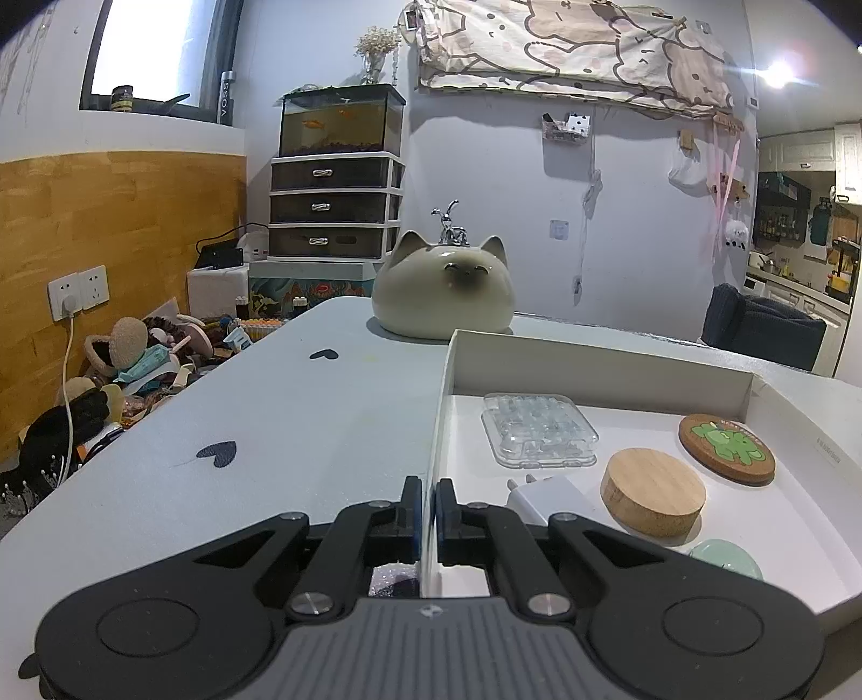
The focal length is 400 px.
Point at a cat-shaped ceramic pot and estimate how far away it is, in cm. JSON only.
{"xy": [429, 290], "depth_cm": 43.3}
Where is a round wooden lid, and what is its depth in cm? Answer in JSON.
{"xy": [651, 492], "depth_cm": 19.9}
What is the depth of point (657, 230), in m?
1.002
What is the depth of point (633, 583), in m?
0.060
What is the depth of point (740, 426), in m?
0.317
